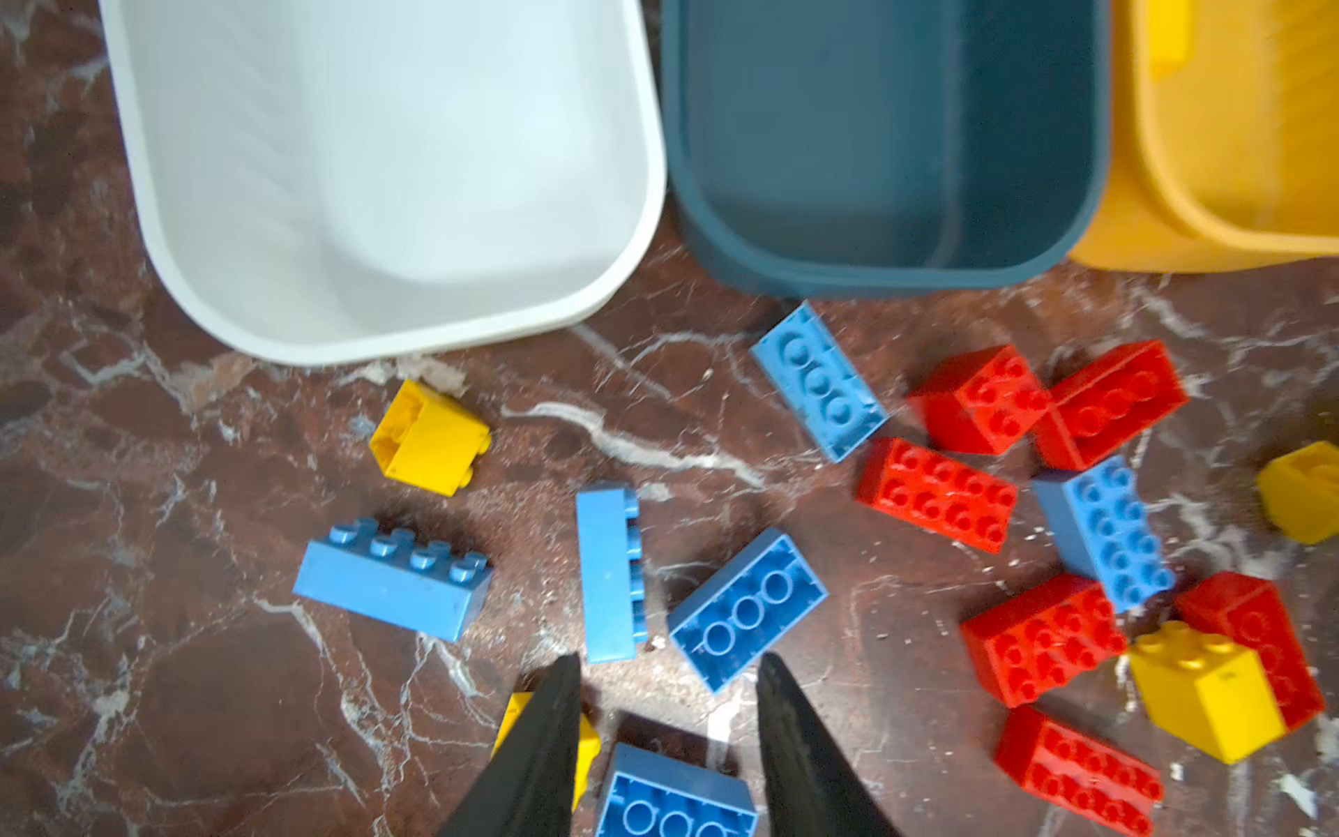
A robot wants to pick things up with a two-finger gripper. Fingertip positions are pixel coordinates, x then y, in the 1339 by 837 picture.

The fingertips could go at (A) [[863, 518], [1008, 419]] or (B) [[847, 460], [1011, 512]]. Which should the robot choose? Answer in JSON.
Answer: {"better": "B", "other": "slips"}

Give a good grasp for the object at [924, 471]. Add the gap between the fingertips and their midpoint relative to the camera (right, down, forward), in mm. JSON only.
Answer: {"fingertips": [[973, 563], [994, 461]], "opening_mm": 47, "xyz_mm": [154, 43, 228]}

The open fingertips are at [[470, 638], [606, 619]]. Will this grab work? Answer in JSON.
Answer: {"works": false, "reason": "finger_hits_object"}

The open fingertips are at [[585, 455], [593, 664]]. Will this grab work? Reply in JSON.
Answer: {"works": true}

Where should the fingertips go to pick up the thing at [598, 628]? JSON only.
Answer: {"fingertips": [[561, 564], [665, 552]]}

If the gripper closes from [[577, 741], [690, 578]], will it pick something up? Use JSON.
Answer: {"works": false, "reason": "finger_hits_object"}

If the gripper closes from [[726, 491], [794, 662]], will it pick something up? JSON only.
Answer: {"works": true}

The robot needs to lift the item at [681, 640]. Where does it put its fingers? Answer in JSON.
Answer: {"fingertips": [[666, 651], [808, 543]]}

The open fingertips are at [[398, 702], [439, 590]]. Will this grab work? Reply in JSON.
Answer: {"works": false, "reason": "finger_hits_object"}

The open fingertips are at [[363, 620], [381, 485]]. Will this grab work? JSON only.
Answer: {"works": true}

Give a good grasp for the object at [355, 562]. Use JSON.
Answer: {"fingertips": [[393, 633], [445, 502]]}

